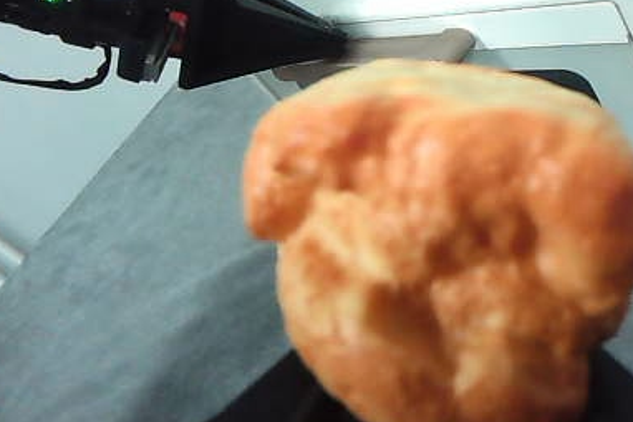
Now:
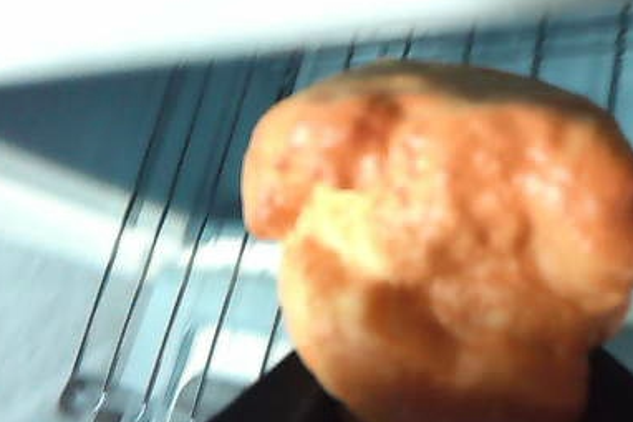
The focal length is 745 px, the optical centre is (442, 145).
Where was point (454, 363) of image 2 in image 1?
moved
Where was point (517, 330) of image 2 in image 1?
moved
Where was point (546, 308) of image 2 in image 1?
moved
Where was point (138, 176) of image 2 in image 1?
hidden
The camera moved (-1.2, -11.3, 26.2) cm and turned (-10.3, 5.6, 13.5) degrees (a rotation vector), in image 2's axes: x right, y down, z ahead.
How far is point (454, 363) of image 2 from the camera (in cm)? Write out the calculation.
Match in image 1: it moved, so can't triangulate
Depth by eye ≈ 7.7 cm
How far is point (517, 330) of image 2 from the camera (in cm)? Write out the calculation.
Match in image 1: it moved, so can't triangulate
Depth by eye ≈ 7.8 cm
